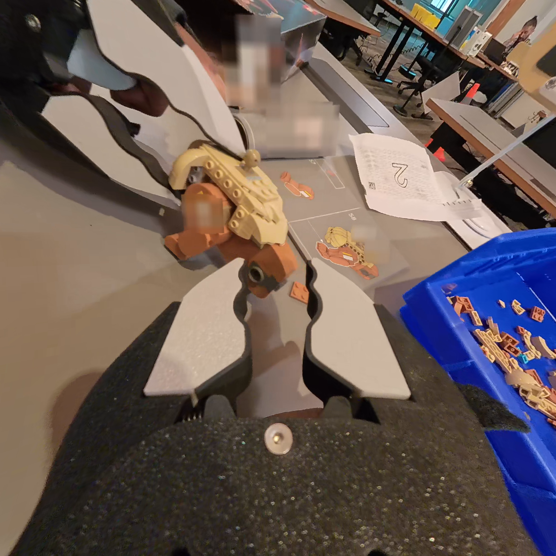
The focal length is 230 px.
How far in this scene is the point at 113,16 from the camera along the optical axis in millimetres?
109

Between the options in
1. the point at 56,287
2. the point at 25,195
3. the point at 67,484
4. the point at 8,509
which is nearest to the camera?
the point at 67,484

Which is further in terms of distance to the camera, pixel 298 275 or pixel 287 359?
pixel 298 275

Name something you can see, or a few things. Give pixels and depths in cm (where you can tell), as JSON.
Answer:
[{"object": "blue bin", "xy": [427, 288], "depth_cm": 18.5}, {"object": "open instruction booklet", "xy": [346, 228]}, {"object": "loose brown plate", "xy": [300, 292]}, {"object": "grey counter", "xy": [75, 255], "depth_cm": 15.8}]

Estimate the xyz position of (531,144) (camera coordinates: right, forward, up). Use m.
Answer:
(1.945, 1.789, 1.027)

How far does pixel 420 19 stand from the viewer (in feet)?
10.598

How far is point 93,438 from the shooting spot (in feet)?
0.172

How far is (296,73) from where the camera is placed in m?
0.464

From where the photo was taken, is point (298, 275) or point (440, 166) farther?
point (440, 166)

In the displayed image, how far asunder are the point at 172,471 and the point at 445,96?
4629 mm

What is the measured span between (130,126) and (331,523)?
239 mm

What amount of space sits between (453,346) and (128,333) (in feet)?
0.744

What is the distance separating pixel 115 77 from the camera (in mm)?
144

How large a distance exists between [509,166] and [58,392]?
5.844ft

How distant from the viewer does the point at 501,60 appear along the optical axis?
12.288 feet

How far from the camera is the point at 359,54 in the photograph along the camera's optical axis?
3.846 meters

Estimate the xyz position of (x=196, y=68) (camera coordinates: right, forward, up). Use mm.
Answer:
(-42, 120, 108)

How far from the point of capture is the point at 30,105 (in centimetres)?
12.7
